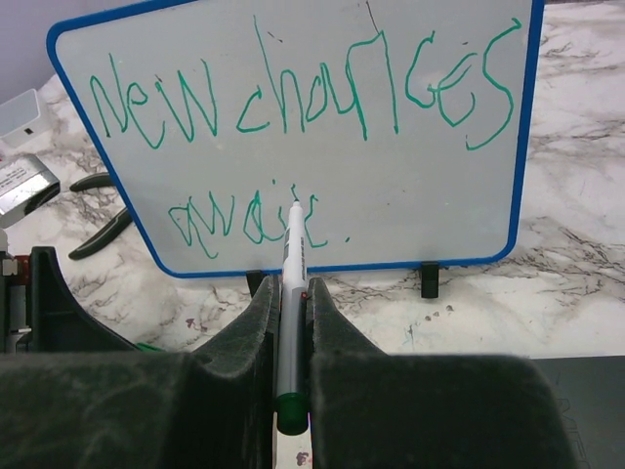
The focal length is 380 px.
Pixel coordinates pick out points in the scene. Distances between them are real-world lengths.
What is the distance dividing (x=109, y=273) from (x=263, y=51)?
0.960 ft

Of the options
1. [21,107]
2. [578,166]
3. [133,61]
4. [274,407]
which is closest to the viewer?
[274,407]

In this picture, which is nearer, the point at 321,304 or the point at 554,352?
the point at 321,304

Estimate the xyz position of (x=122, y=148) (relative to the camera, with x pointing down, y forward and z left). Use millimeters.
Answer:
(-66, 282, 143)

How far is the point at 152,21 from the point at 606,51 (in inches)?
17.95

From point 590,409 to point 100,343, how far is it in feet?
0.966

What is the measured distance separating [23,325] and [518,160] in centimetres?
32.2

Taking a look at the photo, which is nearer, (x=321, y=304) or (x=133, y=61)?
(x=321, y=304)

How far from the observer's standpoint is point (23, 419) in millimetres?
33

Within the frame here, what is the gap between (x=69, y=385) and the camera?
0.035 m

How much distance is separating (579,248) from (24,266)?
1.283 feet

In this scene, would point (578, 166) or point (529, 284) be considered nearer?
point (529, 284)

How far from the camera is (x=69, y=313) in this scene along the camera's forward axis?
219 mm

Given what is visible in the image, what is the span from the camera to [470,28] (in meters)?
0.207

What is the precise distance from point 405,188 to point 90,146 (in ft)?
1.566

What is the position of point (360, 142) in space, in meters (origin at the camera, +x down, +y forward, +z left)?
(-0.063, 0.252, -0.030)

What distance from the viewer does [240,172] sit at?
0.916 feet

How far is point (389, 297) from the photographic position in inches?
12.41

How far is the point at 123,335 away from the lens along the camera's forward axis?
0.354 m

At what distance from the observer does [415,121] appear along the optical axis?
24.0 centimetres

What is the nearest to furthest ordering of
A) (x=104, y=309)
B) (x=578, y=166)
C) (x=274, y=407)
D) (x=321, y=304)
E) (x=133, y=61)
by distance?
(x=274, y=407)
(x=321, y=304)
(x=133, y=61)
(x=578, y=166)
(x=104, y=309)

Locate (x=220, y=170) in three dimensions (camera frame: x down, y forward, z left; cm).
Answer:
(-4.9, 28.1, 7.0)

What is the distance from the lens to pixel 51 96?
2.127 feet
